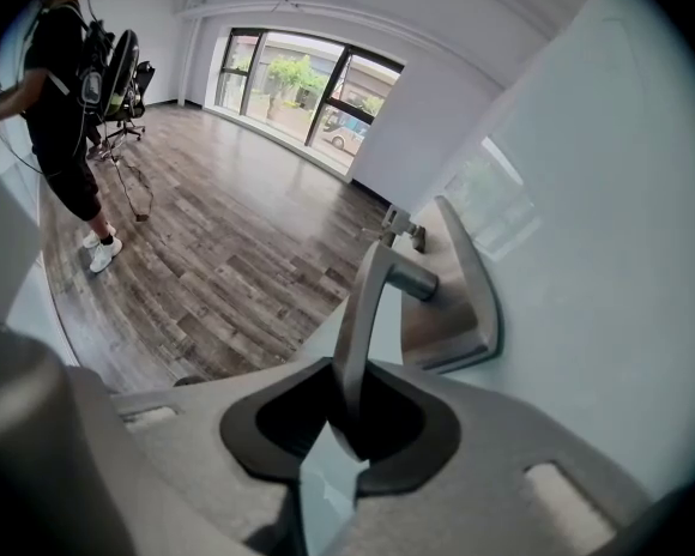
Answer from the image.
- How far into the scene is the point at (360, 213), counting from the camera in cm?
- 211 centimeters
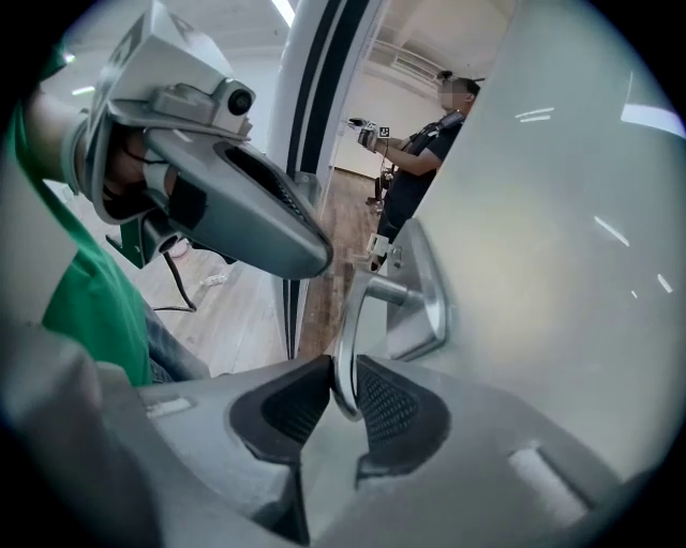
- How far into the scene is the steel plate near (432, 300), counting from the camera in cm?
- 12 centimeters
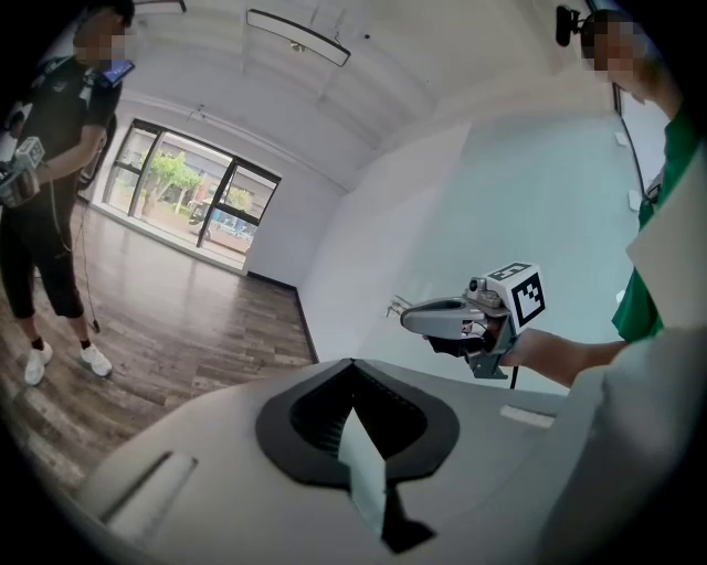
- How far into the scene is the point at (210, 258), counting from the camera in cm?
- 221 centimeters
